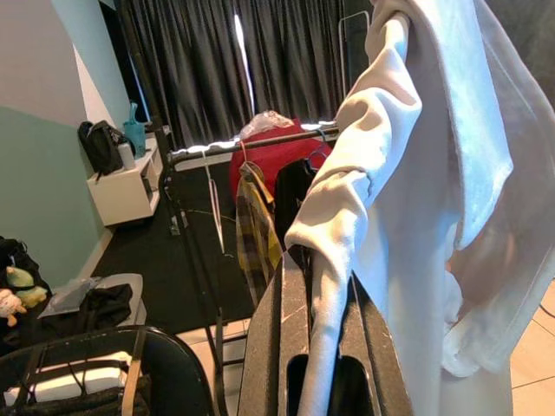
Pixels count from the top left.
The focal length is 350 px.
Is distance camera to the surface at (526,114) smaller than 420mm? yes
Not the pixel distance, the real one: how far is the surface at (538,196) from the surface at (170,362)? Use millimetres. 596
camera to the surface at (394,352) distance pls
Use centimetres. 6.8
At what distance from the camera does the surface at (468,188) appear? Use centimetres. 14.1
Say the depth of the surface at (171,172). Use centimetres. 90.3
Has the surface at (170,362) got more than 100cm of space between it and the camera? no
